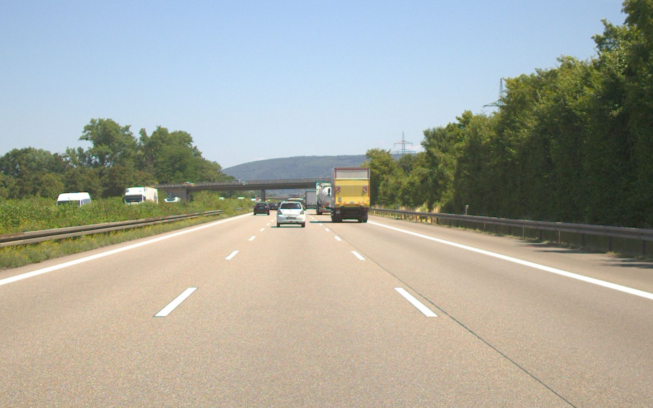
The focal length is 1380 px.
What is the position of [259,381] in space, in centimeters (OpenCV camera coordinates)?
(-56, 149, 1164)

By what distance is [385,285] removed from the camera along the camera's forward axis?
24.7 meters

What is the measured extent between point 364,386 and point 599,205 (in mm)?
47086

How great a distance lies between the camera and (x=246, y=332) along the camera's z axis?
15.9m

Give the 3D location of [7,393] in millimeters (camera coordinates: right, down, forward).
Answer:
(-2498, 1475, 10799)

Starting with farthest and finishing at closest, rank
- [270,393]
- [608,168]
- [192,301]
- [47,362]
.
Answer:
[608,168], [192,301], [47,362], [270,393]

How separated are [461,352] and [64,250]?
23.1 m

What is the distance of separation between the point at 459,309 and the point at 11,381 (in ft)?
30.0

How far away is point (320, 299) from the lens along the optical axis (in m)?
21.1

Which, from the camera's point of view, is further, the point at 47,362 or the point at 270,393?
the point at 47,362

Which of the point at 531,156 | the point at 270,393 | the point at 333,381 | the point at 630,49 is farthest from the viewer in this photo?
the point at 531,156

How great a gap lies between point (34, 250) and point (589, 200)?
105 ft

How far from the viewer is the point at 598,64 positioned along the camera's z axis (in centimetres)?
6178

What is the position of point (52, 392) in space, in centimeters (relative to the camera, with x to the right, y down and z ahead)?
(-217, 148, 1091)

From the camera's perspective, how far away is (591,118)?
194 feet

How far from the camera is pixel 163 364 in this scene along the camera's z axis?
12737 millimetres

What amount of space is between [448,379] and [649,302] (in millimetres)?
9969

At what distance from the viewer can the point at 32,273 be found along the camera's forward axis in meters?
27.6

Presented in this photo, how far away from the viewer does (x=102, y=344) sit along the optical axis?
1458 centimetres

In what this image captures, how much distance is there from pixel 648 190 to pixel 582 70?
1744 cm

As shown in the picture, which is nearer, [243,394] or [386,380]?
[243,394]

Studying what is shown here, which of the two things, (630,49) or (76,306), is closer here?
(76,306)

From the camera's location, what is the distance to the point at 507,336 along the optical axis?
15584 mm
